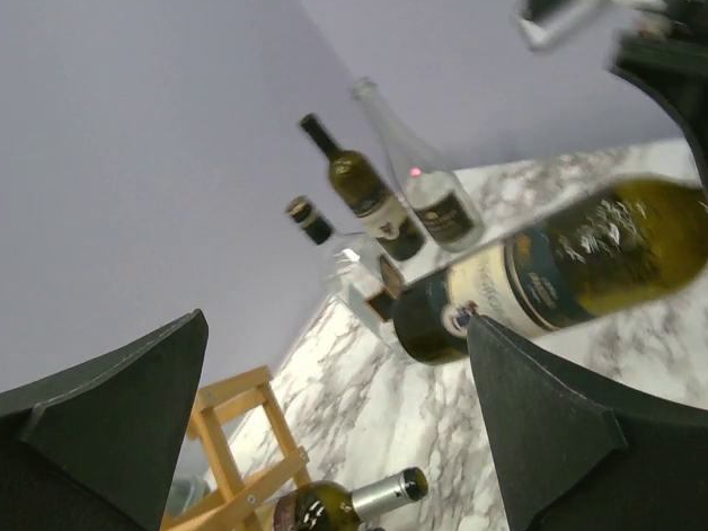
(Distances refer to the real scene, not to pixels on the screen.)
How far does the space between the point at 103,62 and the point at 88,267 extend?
0.291 metres

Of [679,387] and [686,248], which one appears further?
[679,387]

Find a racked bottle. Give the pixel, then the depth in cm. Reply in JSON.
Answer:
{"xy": [342, 506], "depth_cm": 41.5}

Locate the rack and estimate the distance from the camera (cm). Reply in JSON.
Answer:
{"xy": [220, 453], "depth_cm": 41.3}

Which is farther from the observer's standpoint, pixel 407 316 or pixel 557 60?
pixel 557 60

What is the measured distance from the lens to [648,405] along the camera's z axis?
74mm

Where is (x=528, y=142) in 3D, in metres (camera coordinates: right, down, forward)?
(0.311, -0.219, 0.784)

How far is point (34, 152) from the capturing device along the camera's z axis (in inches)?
22.77

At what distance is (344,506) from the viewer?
415 mm

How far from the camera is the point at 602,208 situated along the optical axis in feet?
0.814

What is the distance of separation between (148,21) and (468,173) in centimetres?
59.5

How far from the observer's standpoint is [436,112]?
2.772 ft

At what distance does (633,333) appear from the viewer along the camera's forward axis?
459mm

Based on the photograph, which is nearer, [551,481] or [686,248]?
[551,481]

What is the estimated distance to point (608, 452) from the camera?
66 mm

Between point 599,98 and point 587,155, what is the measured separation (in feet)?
0.273

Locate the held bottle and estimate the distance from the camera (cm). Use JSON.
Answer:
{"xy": [556, 275], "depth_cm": 26.1}

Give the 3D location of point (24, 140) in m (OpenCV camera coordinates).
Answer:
(-0.429, -0.163, 0.571)

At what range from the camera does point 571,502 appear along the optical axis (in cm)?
7.8

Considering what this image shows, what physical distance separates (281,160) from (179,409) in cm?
72.0
